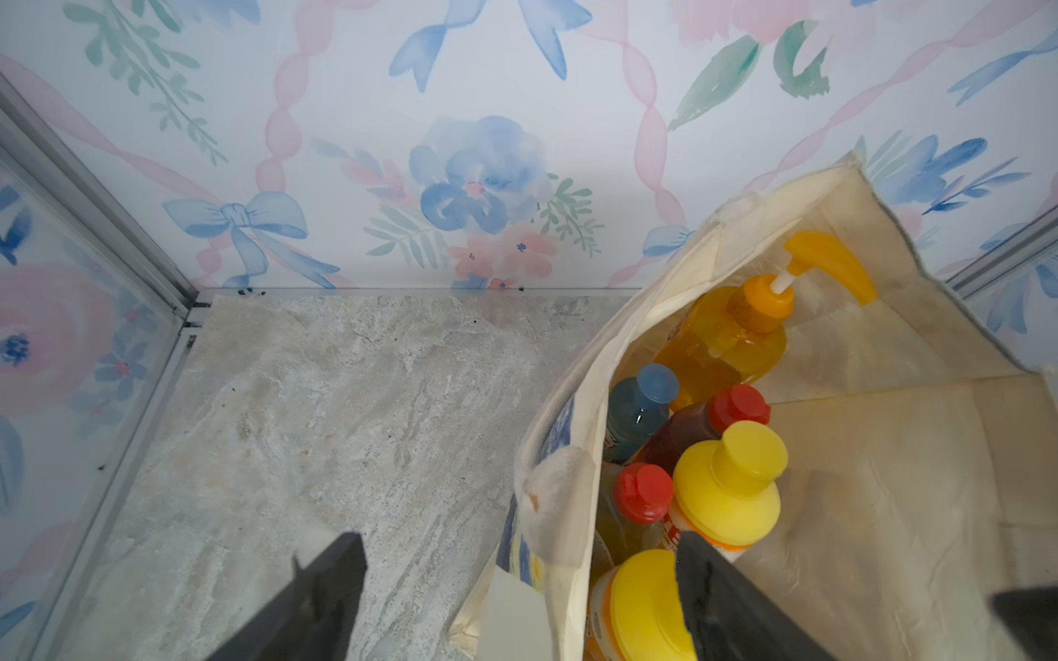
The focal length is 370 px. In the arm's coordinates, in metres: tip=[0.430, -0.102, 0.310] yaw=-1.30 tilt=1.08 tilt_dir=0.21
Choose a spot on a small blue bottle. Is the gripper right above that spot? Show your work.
Small blue bottle: at (641, 397)
Spot straight below the gripper: (490, 595)
Error right in the image ≈ 0.106 m
Error up in the image ≈ 0.112 m
Image right, in the arm's axes = (cos(yaw), sin(yaw)) = (cos(-1.30), sin(-1.30)) = (0.267, -0.964)
Image up, in the arm's axes = (-sin(yaw), cos(yaw)) = (0.964, 0.267)
Move = error right × image right + error up × image up = 0.106 × (0.267, -0.964) + 0.112 × (0.964, 0.267) = (0.136, -0.072) m
New position = tip + move = (0.430, -0.102) + (0.136, -0.072) = (0.566, -0.174) m
Length of the move = √(0.136² + (-0.072)²) = 0.154 m
Lined up (within 0.02 m)? 0.154 ≥ 0.02, so no
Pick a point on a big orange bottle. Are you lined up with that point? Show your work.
Big orange bottle: at (725, 347)
Spot straight below the gripper: (490, 595)
Error right in the image ≈ 0.164 m
Error up in the image ≈ 0.138 m
Image right, in the arm's axes = (cos(yaw), sin(yaw)) = (cos(-1.30), sin(-1.30)) = (0.267, -0.964)
Image up, in the arm's axes = (-sin(yaw), cos(yaw)) = (0.964, 0.267)
Move = error right × image right + error up × image up = 0.164 × (0.267, -0.964) + 0.138 × (0.964, 0.267) = (0.177, -0.121) m
New position = tip + move = (0.430, -0.102) + (0.177, -0.121) = (0.607, -0.223) m
Length of the move = √(0.177² + (-0.121)²) = 0.214 m
Lined up (within 0.02 m)? 0.214 ≥ 0.02, so no
